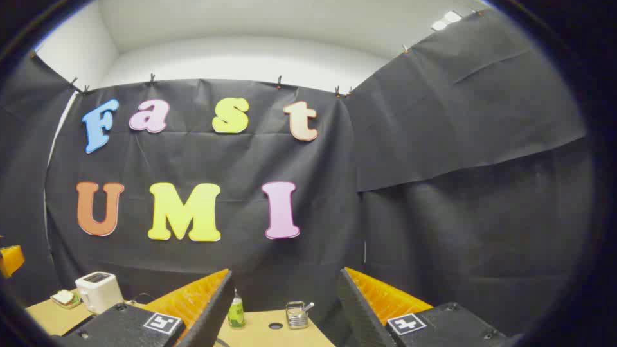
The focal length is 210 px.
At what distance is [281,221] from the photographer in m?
0.979

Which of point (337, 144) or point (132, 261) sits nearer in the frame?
point (132, 261)

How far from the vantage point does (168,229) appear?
0.761 meters

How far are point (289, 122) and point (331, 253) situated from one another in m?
0.873

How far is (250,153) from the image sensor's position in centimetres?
104.9

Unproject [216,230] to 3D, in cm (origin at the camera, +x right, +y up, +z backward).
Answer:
(-42.2, -29.5, -85.6)

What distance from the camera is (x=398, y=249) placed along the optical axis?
2.745 ft

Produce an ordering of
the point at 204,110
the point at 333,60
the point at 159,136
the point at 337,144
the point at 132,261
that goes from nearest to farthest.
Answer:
the point at 132,261
the point at 159,136
the point at 204,110
the point at 337,144
the point at 333,60

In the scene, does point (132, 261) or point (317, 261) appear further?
point (317, 261)

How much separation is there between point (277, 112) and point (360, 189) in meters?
0.703

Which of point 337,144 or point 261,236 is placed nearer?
point 261,236

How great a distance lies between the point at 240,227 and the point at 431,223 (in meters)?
0.843

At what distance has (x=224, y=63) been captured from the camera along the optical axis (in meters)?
1.196

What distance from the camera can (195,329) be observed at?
0.055 meters

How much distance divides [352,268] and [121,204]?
127.5 centimetres

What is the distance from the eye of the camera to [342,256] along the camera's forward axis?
1.025 metres

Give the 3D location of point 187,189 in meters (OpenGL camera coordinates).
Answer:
(-0.574, -0.078, -0.860)

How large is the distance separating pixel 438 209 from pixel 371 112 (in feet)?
2.320

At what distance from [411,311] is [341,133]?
1287 mm

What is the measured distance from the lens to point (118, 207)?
2.172 ft

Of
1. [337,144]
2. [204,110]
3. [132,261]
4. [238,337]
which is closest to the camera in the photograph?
[238,337]

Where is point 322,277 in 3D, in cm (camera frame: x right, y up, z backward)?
(8.7, -61.7, -96.6)

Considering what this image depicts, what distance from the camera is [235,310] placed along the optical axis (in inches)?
21.10
